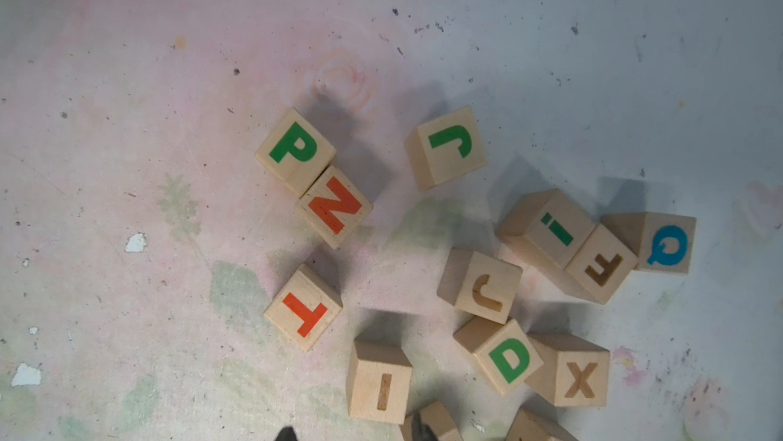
To crop away whatever lies beyond the green letter seen at [296, 133], on the side opposite the wooden block seen at [445, 143], which edge of the image would you trim, left or right? -> left
A bar sliding in from the left side of the image would reach which one last, the wooden block seen at [445, 143] or the green letter seen at [296, 133]? -> the wooden block
